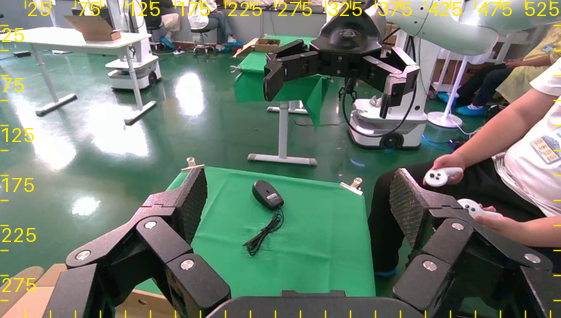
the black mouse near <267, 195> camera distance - 82.4 centimetres
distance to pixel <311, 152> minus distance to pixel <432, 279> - 239.8 centimetres
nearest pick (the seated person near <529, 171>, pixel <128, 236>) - pixel <128, 236>
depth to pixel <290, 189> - 90.3 centimetres
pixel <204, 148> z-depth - 254.4 centimetres
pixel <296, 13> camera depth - 524.7 centimetres
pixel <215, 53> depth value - 544.8 centimetres
